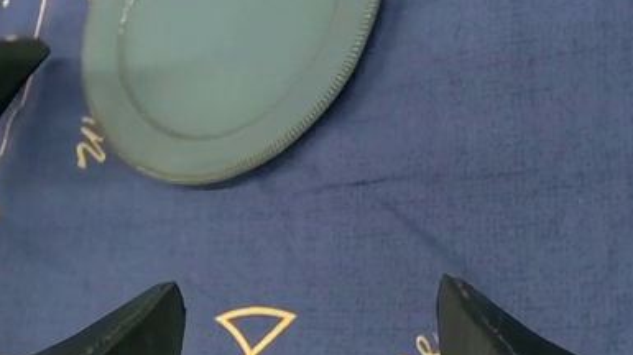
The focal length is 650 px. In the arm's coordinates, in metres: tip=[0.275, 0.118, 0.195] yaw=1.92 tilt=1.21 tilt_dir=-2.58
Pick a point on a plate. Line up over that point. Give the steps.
Plate: pixel (235, 0)
Going straight down, the gripper lands at: (502, 343)
Error right in the image ≈ -0.139 m
Error up in the image ≈ 0.209 m
Image right, in the arm's axes = (cos(yaw), sin(yaw)) = (cos(1.92), sin(1.92)) = (-0.342, 0.940)
Image up, in the arm's axes = (-sin(yaw), cos(yaw)) = (-0.940, -0.342)
Move = error right × image right + error up × image up = -0.139 × (-0.342, 0.940) + 0.209 × (-0.940, -0.342) = (-0.149, -0.202) m
New position = tip + move = (0.275, 0.118) + (-0.149, -0.202) = (0.126, -0.084) m
Distance to move = √((-0.149)² + (-0.202)²) = 0.251 m
Lined up before the move (within 0.02 m)? 0.251 ≥ 0.02, so no
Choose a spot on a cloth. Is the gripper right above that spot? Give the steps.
Cloth: pixel (543, 135)
Going straight down, the gripper lands at: (502, 343)
Error right in the image ≈ 0.028 m
Error up in the image ≈ 0.092 m
Image right, in the arm's axes = (cos(yaw), sin(yaw)) = (cos(1.92), sin(1.92)) = (-0.342, 0.940)
Image up, in the arm's axes = (-sin(yaw), cos(yaw)) = (-0.940, -0.342)
Move = error right × image right + error up × image up = 0.028 × (-0.342, 0.940) + 0.092 × (-0.940, -0.342) = (-0.096, -0.005) m
New position = tip + move = (0.275, 0.118) + (-0.096, -0.005) = (0.179, 0.113) m
Distance to move = √((-0.096)² + (-0.005)²) = 0.096 m
Lined up (within 0.02 m)? 0.096 ≥ 0.02, so no
